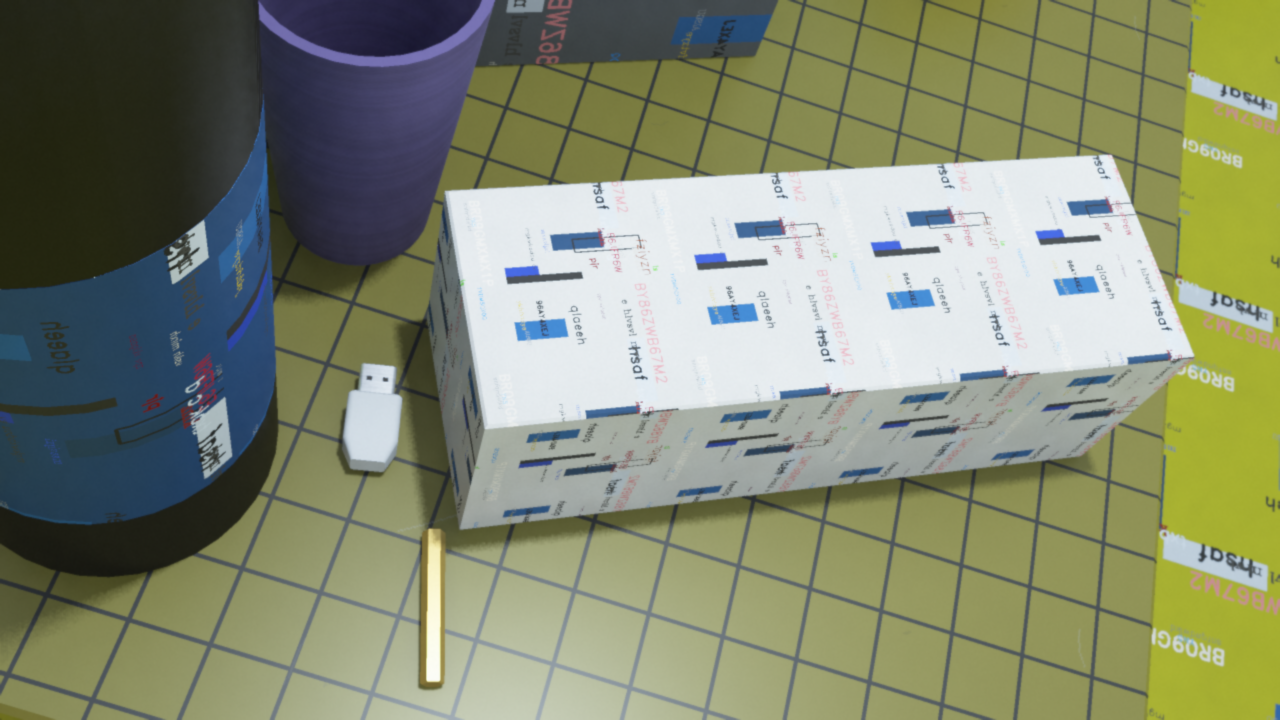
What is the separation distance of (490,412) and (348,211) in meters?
0.095

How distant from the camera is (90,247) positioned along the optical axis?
249 mm

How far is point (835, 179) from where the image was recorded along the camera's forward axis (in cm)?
41.0

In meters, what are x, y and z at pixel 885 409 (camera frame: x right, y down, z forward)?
(0.068, 0.014, 0.394)

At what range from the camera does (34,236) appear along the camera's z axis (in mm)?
240

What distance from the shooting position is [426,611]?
0.394 meters

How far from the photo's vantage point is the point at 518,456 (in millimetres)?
372

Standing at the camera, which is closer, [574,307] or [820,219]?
[574,307]

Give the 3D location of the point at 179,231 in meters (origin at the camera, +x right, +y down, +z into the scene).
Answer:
(-0.085, -0.024, 0.263)

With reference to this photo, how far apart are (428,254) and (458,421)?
0.260 ft

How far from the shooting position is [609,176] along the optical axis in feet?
1.581

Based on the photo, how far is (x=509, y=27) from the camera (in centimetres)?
47.7

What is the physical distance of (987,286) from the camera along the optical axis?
40.3 cm

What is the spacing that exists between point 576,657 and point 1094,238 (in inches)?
7.63

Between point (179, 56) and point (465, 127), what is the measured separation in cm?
25.6

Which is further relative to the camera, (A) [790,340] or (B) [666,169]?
(B) [666,169]

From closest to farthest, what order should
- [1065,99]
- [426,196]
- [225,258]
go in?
[225,258]
[426,196]
[1065,99]
